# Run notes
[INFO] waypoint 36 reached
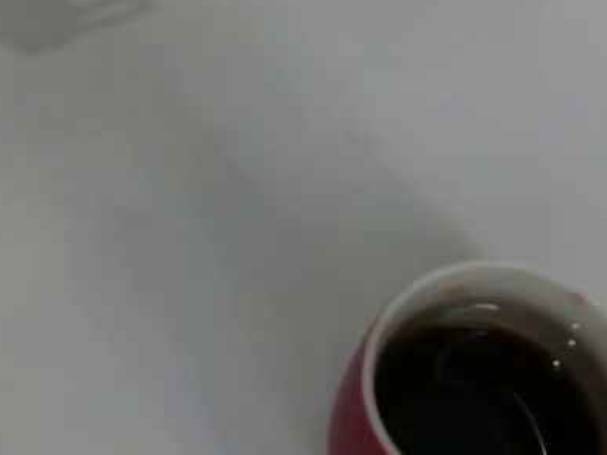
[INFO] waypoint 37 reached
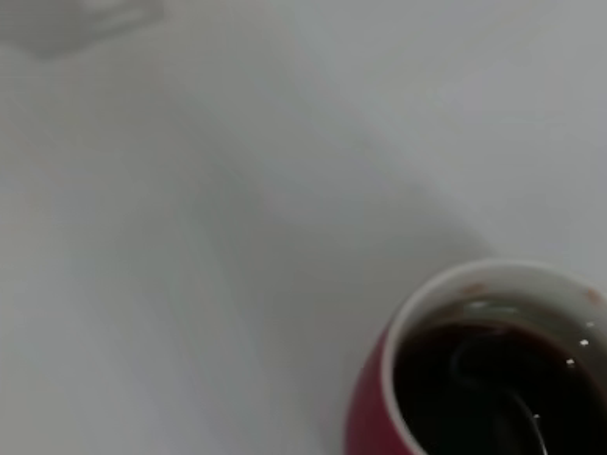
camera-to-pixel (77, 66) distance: 43 cm
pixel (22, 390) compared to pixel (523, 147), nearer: pixel (22, 390)
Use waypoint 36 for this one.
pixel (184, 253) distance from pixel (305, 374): 7 cm
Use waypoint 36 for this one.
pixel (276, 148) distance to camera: 40 cm
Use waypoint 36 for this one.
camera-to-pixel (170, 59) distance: 42 cm
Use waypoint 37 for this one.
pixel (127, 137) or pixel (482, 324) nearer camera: pixel (482, 324)
